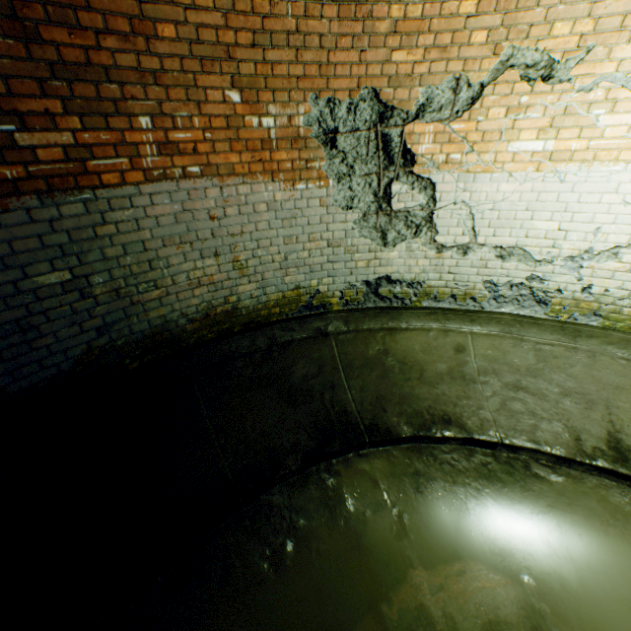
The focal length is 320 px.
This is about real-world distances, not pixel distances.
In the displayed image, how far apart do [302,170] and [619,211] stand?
10.0ft

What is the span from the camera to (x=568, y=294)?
349 cm

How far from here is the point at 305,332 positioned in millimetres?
3953

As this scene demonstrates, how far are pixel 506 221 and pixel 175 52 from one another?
3367 millimetres

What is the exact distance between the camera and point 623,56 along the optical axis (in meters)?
2.49

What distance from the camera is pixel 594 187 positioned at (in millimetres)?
2986

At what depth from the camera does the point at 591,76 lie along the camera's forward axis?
2623 millimetres

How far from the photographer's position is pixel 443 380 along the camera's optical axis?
358 centimetres

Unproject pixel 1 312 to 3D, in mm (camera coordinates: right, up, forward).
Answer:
(-2251, 25, 2262)

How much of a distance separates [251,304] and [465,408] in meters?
2.56

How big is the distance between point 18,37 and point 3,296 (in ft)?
5.30

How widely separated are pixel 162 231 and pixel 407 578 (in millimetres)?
3300

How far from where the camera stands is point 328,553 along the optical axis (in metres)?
2.29

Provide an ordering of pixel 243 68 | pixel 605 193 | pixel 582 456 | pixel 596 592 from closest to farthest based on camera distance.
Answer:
1. pixel 596 592
2. pixel 243 68
3. pixel 582 456
4. pixel 605 193

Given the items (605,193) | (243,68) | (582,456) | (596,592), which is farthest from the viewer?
(605,193)

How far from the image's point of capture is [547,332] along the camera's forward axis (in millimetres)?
3656

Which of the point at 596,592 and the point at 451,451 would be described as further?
the point at 451,451

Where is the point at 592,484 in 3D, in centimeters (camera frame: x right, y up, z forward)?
(234, -143, 267)

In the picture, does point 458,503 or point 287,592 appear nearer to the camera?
point 287,592

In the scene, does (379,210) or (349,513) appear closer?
(349,513)

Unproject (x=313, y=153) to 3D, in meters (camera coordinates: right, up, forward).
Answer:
(-0.02, 1.59, 3.10)

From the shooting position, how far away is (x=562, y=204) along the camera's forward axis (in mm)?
3139

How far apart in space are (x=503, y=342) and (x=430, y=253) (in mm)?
1373
